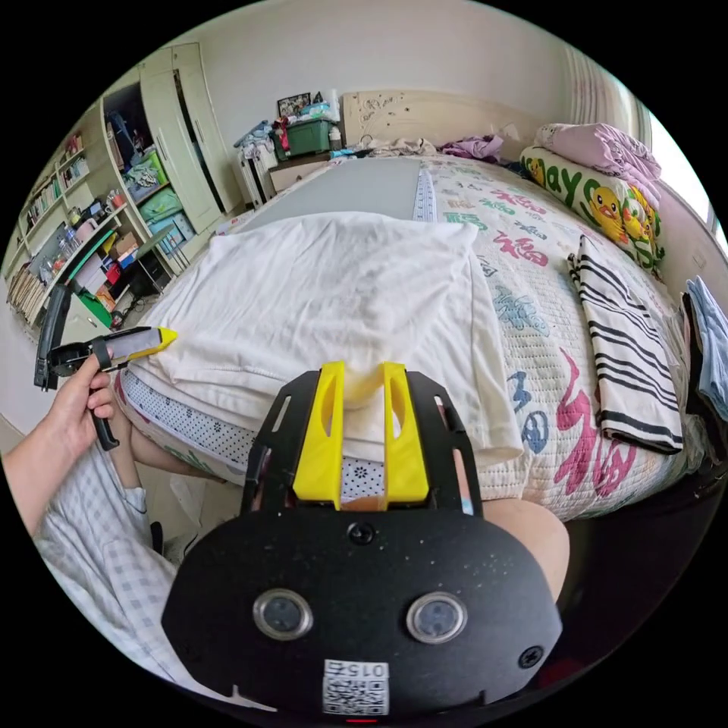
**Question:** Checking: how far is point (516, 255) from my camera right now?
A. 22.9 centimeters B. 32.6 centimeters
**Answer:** B.

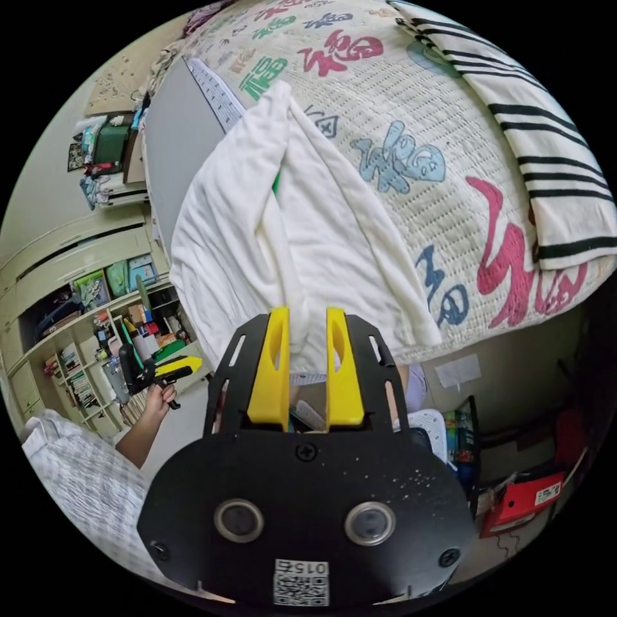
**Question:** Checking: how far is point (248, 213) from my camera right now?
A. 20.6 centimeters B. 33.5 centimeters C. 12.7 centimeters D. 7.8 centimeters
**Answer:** A.

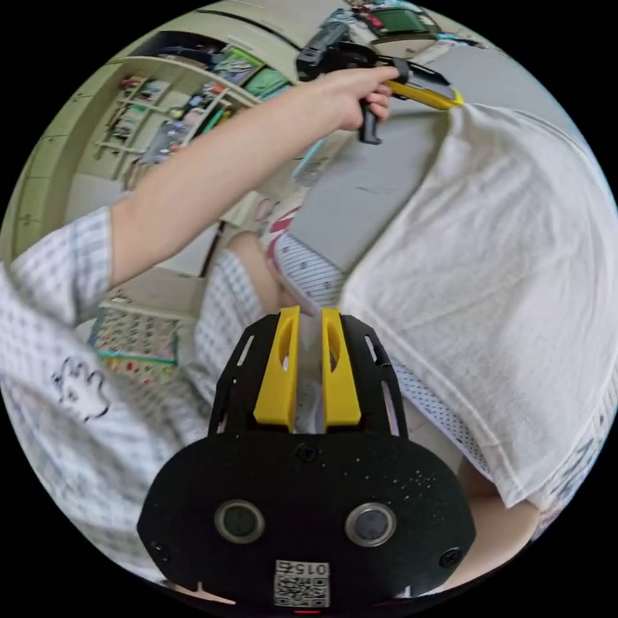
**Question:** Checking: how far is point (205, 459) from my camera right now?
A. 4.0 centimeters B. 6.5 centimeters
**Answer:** A.

